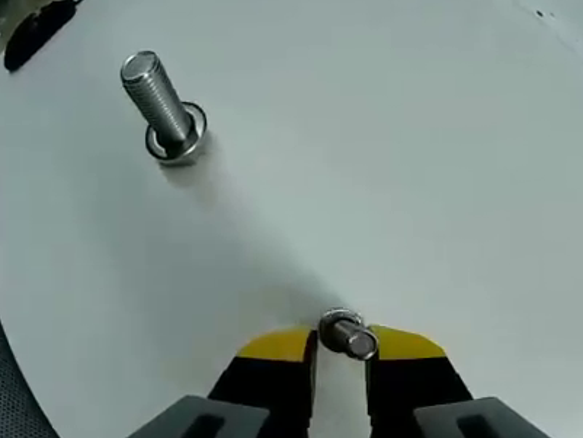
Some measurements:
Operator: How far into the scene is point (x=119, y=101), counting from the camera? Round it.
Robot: 18 cm
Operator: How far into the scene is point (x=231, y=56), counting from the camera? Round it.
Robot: 19 cm
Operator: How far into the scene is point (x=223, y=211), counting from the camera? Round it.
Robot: 15 cm
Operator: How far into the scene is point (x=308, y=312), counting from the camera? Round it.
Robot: 14 cm
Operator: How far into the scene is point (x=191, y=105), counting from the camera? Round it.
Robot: 15 cm
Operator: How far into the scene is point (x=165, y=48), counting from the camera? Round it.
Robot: 19 cm
